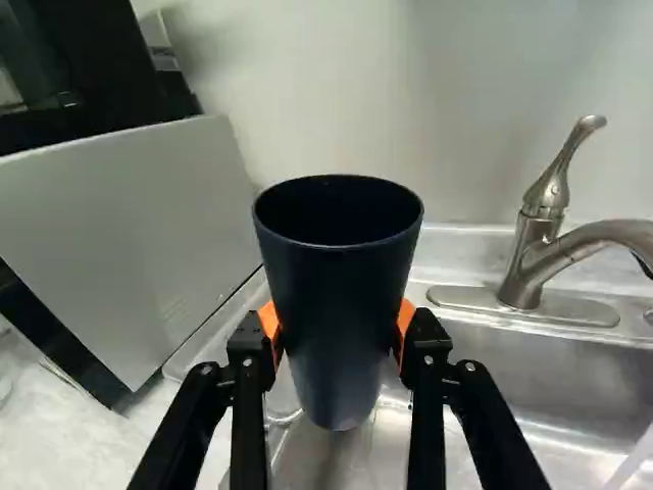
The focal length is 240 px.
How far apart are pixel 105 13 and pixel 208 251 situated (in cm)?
32.3

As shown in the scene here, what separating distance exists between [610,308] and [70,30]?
78.2 cm

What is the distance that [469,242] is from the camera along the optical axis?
44.4 centimetres

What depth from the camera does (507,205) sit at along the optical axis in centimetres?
41.5

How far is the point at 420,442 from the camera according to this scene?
0.088 meters

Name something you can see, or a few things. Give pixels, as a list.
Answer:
- dark cup [336,297]

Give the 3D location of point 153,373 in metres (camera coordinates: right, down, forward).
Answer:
(-0.257, 0.167, 0.343)

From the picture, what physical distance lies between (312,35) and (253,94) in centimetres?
15.1

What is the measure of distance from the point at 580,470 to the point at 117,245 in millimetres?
706

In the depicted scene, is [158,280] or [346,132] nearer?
[158,280]

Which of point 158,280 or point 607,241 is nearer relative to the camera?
point 607,241

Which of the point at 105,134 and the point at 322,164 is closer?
the point at 105,134

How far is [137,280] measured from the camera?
0.314m

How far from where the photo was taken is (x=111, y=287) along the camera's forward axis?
0.943 ft

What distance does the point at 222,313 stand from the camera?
1.443 feet

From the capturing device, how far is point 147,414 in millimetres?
320

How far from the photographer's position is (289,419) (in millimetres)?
288

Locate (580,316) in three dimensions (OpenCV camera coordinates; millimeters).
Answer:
(356, 90, 348)
